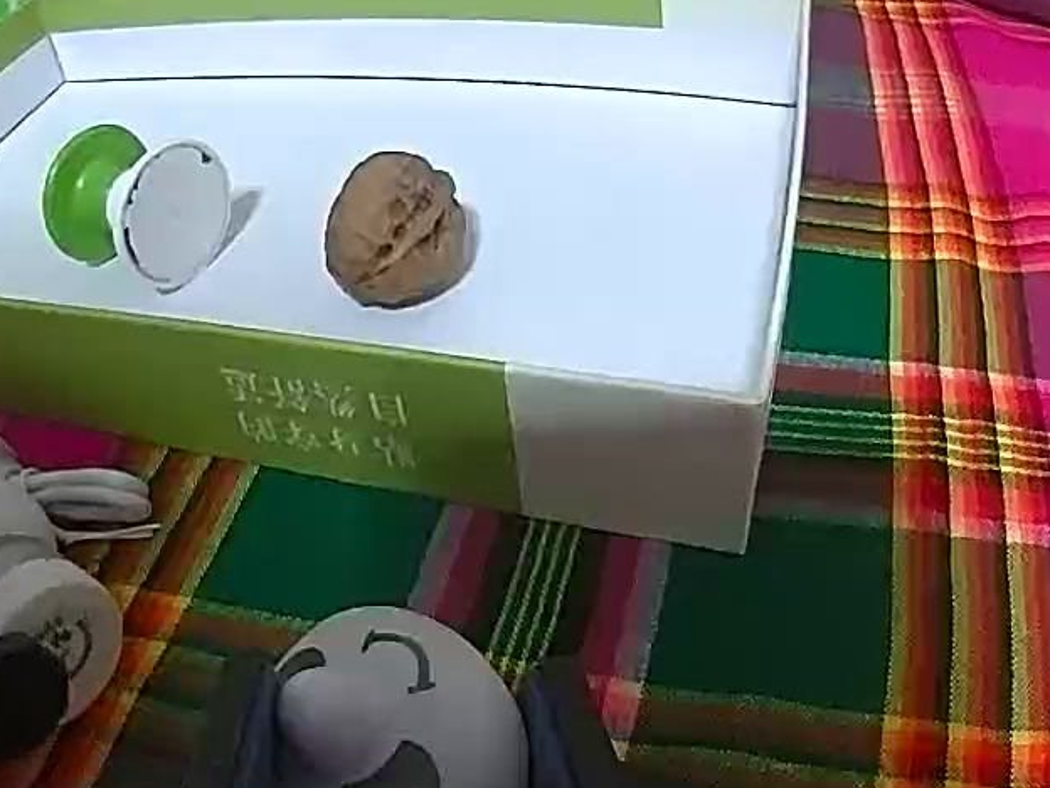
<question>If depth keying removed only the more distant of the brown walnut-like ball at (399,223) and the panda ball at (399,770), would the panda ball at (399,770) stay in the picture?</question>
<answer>yes</answer>
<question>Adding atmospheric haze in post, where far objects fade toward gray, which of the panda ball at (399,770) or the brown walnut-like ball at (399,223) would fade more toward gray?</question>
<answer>the brown walnut-like ball</answer>
